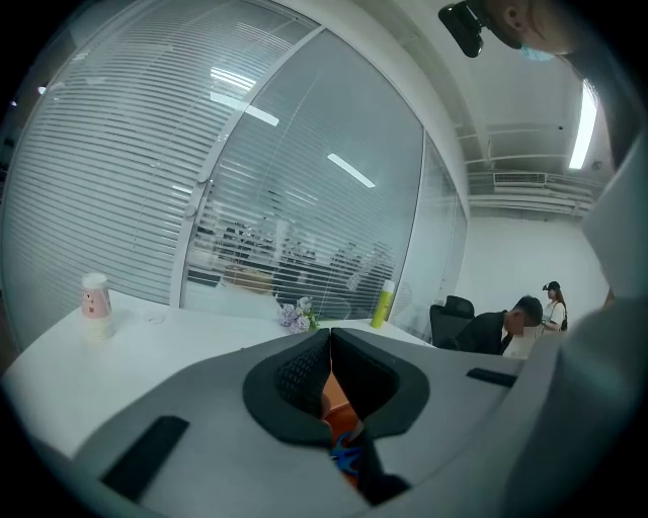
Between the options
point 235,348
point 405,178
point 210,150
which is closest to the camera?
point 235,348

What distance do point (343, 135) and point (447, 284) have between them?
211.7 centimetres

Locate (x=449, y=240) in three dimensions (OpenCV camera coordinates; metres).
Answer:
(1.441, -0.199, 1.494)

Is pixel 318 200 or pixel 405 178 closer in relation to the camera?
pixel 318 200

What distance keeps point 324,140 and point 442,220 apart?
1428 mm

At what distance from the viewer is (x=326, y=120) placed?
50.8 cm

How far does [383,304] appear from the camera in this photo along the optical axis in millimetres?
681

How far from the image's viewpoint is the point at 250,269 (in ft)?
1.50

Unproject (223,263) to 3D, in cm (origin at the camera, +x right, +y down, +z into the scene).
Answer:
(-30.6, 1.9, 40.8)

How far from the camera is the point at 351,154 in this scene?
0.60 meters

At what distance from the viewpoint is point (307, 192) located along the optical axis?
524 millimetres

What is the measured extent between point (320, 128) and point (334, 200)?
0.30 meters

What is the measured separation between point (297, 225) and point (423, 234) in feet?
3.31

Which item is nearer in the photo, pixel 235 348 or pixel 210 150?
pixel 235 348

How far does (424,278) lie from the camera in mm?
1198

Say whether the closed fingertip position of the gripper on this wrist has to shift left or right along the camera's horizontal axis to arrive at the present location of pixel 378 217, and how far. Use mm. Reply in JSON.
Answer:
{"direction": "right", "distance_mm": 261}

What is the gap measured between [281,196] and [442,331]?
143.2 cm

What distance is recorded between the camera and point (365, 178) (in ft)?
2.16

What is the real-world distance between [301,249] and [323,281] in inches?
6.76

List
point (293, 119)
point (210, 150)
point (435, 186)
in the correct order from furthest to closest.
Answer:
1. point (435, 186)
2. point (293, 119)
3. point (210, 150)

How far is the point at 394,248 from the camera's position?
2.808ft

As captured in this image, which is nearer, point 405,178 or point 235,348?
point 235,348

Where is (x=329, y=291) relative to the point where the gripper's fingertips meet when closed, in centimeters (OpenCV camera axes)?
(1.0, 9.7, 54.2)

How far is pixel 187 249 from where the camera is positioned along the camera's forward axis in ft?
1.12

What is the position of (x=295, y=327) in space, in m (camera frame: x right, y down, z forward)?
(-0.091, 0.211, 0.431)

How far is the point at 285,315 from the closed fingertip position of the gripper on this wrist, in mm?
422

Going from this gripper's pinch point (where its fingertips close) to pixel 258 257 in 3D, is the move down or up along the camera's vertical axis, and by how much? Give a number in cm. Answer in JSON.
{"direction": "up", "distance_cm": 5.3}
